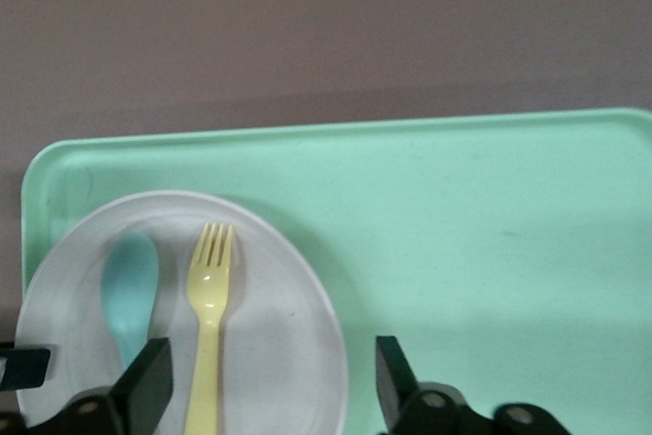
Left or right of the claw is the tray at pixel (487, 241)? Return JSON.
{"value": "right"}
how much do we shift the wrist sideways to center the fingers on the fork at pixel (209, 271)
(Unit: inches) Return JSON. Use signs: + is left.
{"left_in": 1.7}
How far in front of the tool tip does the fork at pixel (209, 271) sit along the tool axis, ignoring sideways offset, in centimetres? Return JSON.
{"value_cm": 8.6}
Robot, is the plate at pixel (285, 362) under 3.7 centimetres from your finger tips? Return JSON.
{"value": false}
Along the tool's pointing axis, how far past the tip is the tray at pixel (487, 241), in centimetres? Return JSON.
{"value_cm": 7.2}
